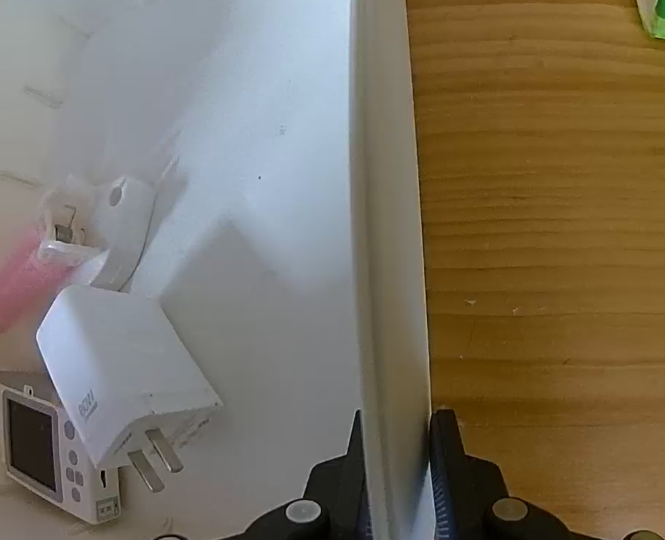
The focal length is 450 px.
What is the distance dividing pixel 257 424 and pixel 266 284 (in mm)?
116

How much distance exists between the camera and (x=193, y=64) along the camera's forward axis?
1.478ft

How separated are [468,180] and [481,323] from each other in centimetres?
11.3

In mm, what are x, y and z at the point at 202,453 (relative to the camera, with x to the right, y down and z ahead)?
(-121, 160, 368)

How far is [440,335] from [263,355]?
14.4cm

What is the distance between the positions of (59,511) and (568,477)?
518 mm

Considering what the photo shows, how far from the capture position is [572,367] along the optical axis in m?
0.290

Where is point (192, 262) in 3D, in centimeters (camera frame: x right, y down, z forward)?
(-13.0, -0.8, 40.3)

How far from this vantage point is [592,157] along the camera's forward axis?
1.009 ft

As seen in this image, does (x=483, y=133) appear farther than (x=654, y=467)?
Yes

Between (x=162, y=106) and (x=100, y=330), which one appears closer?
(x=100, y=330)

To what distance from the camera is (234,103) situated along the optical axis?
419mm

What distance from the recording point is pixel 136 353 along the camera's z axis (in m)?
0.319

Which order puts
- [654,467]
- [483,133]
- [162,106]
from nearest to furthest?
[654,467] < [483,133] < [162,106]

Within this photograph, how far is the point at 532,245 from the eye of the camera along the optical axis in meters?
0.314

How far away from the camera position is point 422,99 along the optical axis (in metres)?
0.363

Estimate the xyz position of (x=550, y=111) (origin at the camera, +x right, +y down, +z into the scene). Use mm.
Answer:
(175, -136, 325)

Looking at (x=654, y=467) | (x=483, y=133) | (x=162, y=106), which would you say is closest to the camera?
(x=654, y=467)

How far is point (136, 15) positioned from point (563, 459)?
71.1cm

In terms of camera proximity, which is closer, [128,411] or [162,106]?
[128,411]

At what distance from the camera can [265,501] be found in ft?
1.123

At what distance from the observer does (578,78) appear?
320 mm

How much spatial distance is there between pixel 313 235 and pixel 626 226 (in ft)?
0.820
